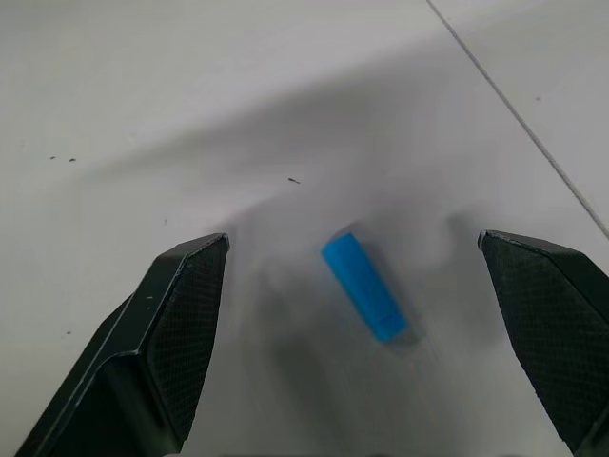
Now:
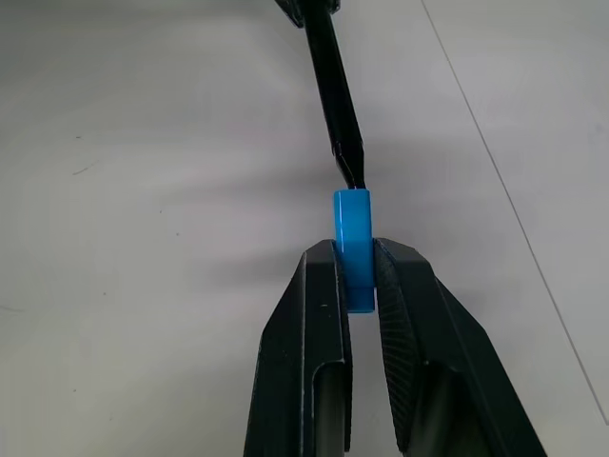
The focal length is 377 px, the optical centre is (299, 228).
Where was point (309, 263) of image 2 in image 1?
on the gripper
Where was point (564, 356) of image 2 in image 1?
[434, 51]
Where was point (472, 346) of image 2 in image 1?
on the gripper
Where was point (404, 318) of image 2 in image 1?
on the gripper
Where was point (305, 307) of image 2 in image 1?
on the gripper
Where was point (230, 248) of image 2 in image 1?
out of view
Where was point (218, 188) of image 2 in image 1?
out of view
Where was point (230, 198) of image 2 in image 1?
out of view
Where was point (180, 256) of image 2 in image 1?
out of view
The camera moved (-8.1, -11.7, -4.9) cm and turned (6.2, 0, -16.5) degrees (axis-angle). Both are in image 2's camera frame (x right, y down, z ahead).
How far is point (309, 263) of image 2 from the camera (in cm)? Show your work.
Same point in image 1: it moves with the camera, so can't triangulate
Depth ≈ 8.1 cm
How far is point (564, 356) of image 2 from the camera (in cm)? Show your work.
Same point in image 1: (434, 51)
Lens distortion: small
With the camera's turn undone = (434, 51) rotated by (-6.2, 0, 16.5) degrees = (466, 141)
Disparity in y = 141 - 356 = -215 px
Pixels from centre = 141 - 228 = -87 px
Depth = (focal length * move down - pixels from centre * move ahead) / disparity = (377 * (-11.7) - (-87) * (-4.9)) / (-215) = (-4410.9 - 426.3) / (-215) = -4837.2 / (-215) = 22.5 cm
